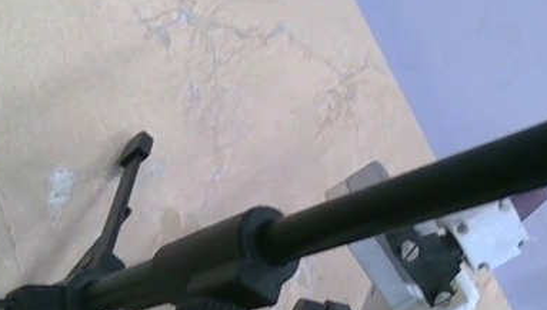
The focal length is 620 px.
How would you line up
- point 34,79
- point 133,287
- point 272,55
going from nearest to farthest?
point 133,287, point 34,79, point 272,55

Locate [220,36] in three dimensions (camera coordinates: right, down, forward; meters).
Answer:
(-0.033, -0.073, 0.394)

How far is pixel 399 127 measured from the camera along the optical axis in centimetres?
51.1

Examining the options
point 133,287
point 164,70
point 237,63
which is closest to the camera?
point 133,287

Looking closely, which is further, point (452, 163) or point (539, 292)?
point (539, 292)

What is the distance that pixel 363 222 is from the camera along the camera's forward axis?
122mm

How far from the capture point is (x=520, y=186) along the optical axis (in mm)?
102

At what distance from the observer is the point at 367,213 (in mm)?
121

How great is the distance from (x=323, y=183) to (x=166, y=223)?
0.137 metres

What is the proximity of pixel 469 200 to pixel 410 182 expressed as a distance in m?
0.012

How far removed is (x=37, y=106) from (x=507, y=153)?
239 millimetres

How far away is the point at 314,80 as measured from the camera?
449 millimetres

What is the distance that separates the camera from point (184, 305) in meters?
0.138

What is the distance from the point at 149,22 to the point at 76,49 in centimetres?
5.5

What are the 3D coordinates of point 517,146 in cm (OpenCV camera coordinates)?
(3.9, -0.1, 10.1)

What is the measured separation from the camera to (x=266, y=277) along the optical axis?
13.6 centimetres

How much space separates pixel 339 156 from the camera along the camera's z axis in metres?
0.441

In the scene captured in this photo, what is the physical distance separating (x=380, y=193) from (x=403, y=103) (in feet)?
1.381

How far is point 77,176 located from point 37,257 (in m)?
0.045

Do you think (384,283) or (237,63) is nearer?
(384,283)

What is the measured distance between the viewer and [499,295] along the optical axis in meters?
0.544

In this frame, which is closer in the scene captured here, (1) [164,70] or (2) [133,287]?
(2) [133,287]

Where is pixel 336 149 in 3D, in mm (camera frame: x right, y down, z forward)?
(44, -3, 442)
